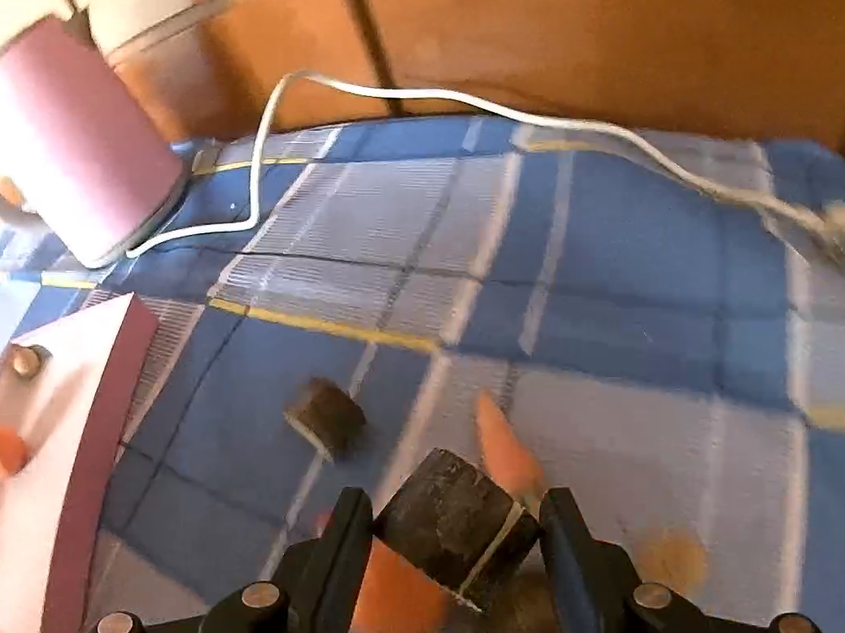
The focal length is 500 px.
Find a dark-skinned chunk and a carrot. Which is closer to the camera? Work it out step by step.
Dark-skinned chunk: at (462, 535), depth ≈ 10.1 cm
Carrot: at (507, 442), depth ≈ 19.7 cm
Comparison: 10.1 < 19.7
Closer to the camera: dark-skinned chunk
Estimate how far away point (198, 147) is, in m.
0.46
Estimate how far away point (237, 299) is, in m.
0.30
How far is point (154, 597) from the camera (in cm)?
19.3
